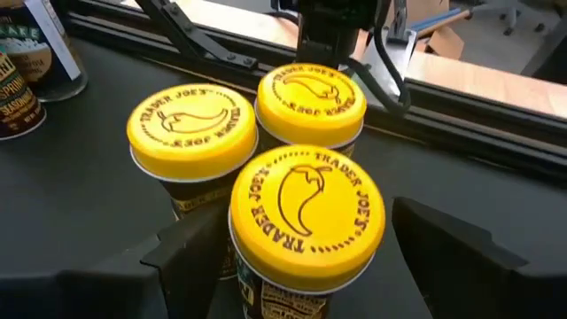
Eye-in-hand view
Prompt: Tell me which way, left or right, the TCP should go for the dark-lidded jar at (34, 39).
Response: Looks like left.

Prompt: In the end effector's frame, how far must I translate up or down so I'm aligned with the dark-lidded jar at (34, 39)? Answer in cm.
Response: It's 6.6 cm up in the gripper's frame.

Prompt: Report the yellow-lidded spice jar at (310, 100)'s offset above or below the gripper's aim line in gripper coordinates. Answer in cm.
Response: You'd move 3.6 cm up.

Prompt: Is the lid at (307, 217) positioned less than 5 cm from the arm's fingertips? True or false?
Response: true

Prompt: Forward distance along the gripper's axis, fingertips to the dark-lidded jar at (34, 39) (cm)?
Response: Approximately 16.1 cm.

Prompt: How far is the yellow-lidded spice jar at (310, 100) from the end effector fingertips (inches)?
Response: 1.9 in away.

